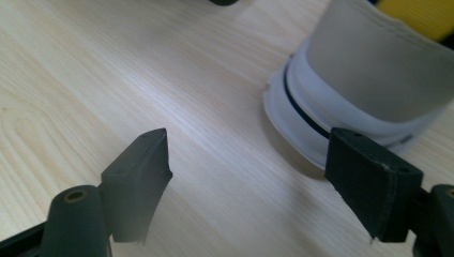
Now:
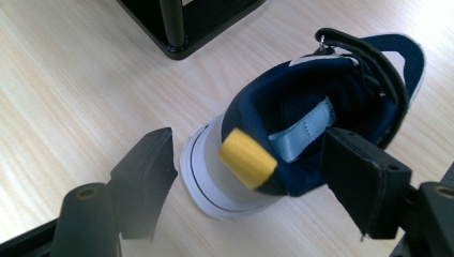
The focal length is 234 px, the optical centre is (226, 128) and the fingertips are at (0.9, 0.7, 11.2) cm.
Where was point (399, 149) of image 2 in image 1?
out of view
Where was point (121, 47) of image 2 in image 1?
[161, 3]
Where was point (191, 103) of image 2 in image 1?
[253, 43]
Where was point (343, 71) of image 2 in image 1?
out of view
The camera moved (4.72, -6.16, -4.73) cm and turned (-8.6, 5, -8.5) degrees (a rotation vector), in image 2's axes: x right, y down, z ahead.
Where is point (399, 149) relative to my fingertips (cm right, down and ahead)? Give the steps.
Match in image 1: out of view, so can't triangulate
Depth by eye ≈ 21.2 cm
Right of the camera ≈ 15.9 cm
Down from the camera ≈ 1.9 cm
From the fingertips = (right, down, depth) − fingertips = (15.9, 1.9, 21.2) − (0.9, 0.7, 11.2) = (15.0, 1.2, 10.0) cm
Would closing now pinch that exact spot? no
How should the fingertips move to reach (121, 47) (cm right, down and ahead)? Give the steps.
Match in image 1: (161, 3)
Lens distortion: small
With the camera's turn undone = (161, 3) rotated by (8.6, -5, 8.5) degrees = (155, -62)
Disparity in y = -62 − 47 = -109 px
Pixels from centre = -62 − 128 = -190 px
Depth = (focal length × move down − pixels from centre × move ahead) / disparity = (234 × (-6.16) − (-190) × (-4.73)) / (-109) = (-1441.44 − 898.7) / (-109) = -2340.14 / (-109) = 21.5 cm
Right of the camera ≈ -9.8 cm
Down from the camera ≈ -7.5 cm
From the fingertips = (right, down, depth) − fingertips = (-9.8, -7.5, 21.5) − (0.9, 0.7, 11.2) = (-10.7, -8.2, 10.3) cm
Would closing now pinch that exact spot? no
